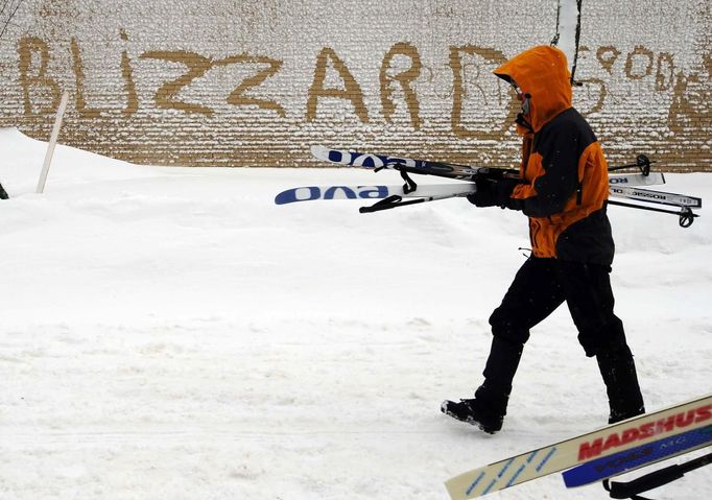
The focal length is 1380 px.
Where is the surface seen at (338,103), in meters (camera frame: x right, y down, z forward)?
(-0.29, -2.49, 23.56)

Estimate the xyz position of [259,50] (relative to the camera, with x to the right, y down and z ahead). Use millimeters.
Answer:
(-1635, -3377, 23437)

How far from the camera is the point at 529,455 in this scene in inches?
169

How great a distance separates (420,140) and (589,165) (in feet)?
59.3

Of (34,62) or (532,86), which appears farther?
(34,62)

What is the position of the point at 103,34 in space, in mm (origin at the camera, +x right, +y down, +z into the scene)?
(-4233, -3610, 23234)

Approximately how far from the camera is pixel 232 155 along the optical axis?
2375 cm

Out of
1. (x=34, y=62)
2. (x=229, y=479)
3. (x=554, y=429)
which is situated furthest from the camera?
(x=34, y=62)

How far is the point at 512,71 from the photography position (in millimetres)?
5973

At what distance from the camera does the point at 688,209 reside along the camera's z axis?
7.15 m

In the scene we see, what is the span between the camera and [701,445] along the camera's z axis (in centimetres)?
409

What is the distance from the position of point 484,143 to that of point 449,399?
16646 millimetres

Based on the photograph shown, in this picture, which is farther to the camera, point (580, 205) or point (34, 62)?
point (34, 62)

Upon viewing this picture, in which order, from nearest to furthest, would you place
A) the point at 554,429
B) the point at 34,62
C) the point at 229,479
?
1. the point at 229,479
2. the point at 554,429
3. the point at 34,62

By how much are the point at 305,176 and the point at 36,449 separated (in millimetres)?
17335

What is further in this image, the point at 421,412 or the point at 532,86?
the point at 421,412

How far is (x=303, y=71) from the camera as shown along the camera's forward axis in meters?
23.5

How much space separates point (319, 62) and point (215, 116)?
2003 mm

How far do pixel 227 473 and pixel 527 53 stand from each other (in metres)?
2.18

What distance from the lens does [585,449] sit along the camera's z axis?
4148 mm

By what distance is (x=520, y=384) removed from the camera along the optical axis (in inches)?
306

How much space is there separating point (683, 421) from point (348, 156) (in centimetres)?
332

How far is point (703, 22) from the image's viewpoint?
2300cm
